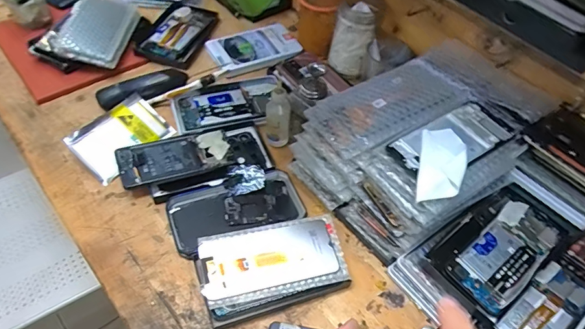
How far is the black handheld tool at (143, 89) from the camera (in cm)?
63.0
